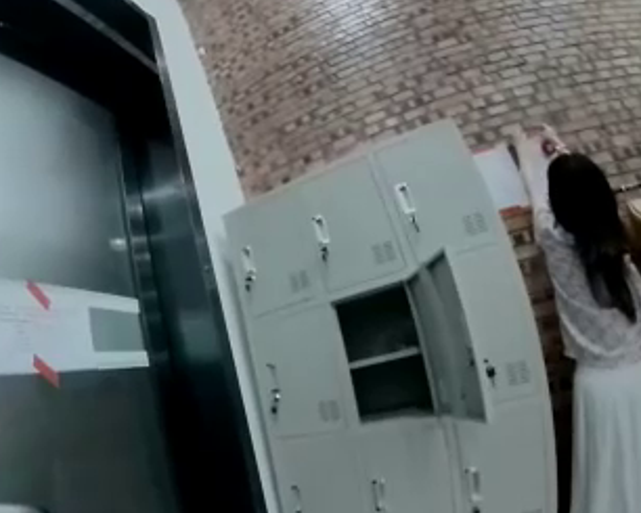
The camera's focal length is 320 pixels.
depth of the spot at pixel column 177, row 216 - 1078 mm
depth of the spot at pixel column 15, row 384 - 443 mm
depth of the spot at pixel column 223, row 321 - 985 mm
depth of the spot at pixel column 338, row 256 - 1070 mm
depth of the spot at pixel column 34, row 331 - 546 mm
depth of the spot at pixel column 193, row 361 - 912 mm
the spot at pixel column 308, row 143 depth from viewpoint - 1706 mm
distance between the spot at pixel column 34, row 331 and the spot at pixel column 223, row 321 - 572 mm
